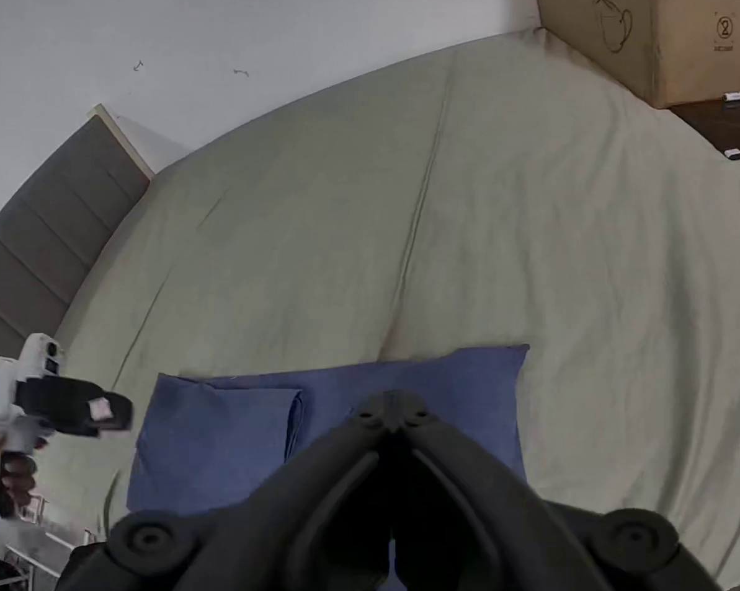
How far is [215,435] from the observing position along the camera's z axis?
357mm

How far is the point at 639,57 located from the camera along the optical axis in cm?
36.7

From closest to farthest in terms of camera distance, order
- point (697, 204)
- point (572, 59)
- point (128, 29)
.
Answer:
point (697, 204)
point (572, 59)
point (128, 29)

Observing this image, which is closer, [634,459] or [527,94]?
[634,459]

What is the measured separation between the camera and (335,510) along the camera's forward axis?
2.61 inches

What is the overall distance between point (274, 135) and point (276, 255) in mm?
494

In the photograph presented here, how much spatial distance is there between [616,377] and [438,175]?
1.158 feet

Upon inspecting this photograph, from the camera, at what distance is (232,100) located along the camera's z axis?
1.00m

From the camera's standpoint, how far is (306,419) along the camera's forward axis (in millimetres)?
328

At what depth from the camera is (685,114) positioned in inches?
13.73

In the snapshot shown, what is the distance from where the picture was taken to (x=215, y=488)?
313mm

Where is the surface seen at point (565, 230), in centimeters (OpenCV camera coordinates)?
(21.1, -6.6, 33.7)

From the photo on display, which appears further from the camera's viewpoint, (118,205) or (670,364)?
(118,205)

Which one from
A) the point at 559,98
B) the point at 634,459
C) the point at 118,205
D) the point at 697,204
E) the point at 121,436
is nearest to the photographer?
the point at 634,459

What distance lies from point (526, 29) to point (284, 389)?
3.533 feet

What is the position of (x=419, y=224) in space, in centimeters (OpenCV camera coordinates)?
(6.2, -8.8, 42.8)

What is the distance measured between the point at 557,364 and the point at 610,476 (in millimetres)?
104

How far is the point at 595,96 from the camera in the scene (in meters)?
0.45

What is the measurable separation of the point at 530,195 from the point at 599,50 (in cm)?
46.7

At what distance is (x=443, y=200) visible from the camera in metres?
0.44

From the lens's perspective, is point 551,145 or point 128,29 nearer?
point 551,145

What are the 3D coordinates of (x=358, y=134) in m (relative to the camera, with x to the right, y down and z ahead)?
(-0.026, -0.319, 0.648)

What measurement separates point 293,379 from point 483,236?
260mm
